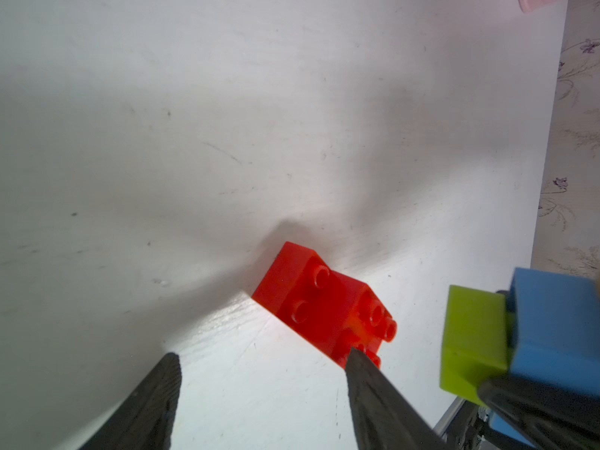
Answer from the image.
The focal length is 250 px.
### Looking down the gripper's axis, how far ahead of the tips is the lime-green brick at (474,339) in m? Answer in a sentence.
The forward offset of the lime-green brick at (474,339) from the gripper's fingertips along the approach axis is 0.011 m.

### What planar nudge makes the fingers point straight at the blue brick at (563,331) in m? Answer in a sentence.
The lateral and vertical move bringing the gripper in line with the blue brick at (563,331) is 0.106 m to the right and 0.015 m up.

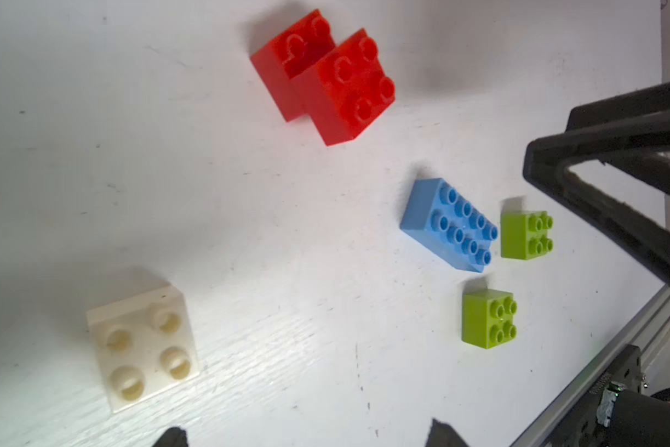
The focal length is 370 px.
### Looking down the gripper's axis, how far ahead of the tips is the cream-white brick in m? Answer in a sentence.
The forward offset of the cream-white brick from the gripper's fingertips along the approach axis is 0.033 m.

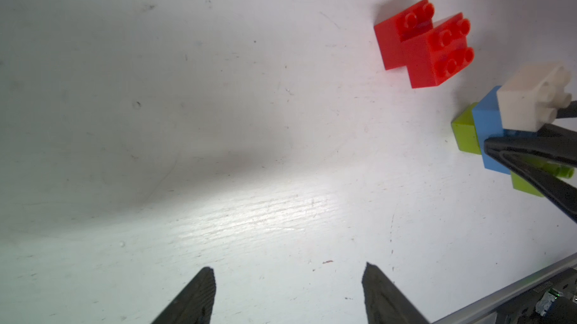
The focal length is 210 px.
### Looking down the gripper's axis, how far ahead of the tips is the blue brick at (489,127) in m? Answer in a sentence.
The forward offset of the blue brick at (489,127) from the gripper's fingertips along the approach axis is 0.097 m.

